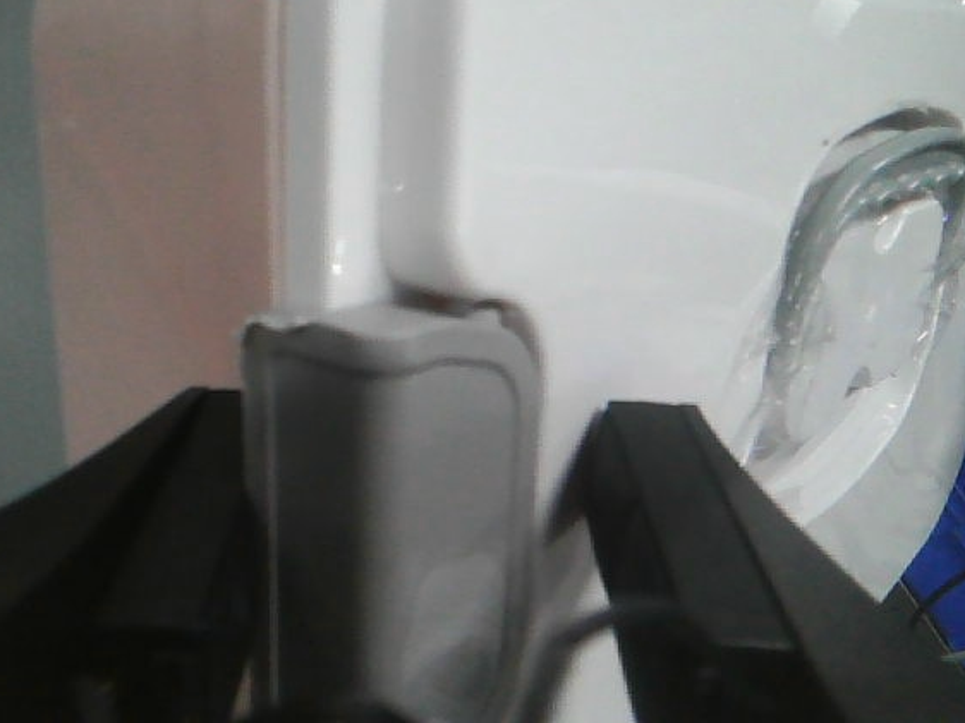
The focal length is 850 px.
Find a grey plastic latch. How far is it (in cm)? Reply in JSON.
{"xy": [395, 414], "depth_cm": 8.4}
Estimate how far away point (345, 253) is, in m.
0.093
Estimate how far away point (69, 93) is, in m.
0.122
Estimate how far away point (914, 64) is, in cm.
17.4
